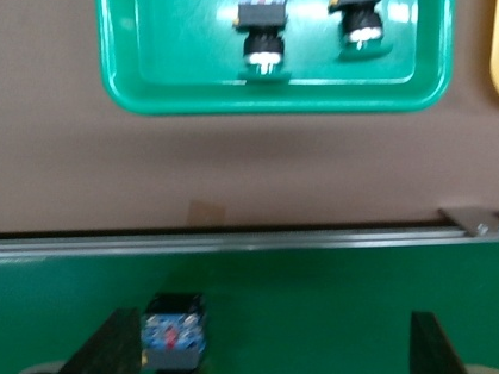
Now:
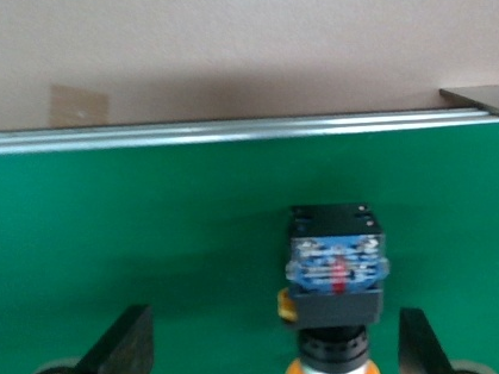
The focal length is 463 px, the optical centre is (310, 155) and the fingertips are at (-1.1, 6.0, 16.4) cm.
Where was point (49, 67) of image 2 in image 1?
[190, 189]
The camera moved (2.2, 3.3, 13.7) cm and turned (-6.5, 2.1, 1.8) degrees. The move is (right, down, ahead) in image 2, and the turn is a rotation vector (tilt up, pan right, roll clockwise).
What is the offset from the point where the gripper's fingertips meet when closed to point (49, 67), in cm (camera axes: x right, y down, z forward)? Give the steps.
Same point in image 1: (190, 189)
Lens distortion: small
Corrected for the turn = (190, 189) rotated by (6.5, -2.1, -1.8) degrees = (172, 141)
Shift in x = 172 - 49 = 123 px
Pixels from centre = 172 - 310 = -138 px
Depth = (focal length · move right - pixels from centre · move ahead) / shift = (463 · 2.2 - (-138) · 13.7) / 123 = (1018.6 - (-1890.6)) / 123 = 2909.2 / 123 = 23.7 cm
Right of the camera ≈ -13.5 cm
Down from the camera ≈ -4.6 cm
Offset = (right, down, depth) - fingertips = (-13.5, -4.6, 23.7) - (-1.1, 6.0, 16.4) = (-12.4, -10.6, 7.3) cm
Between the fingers? no
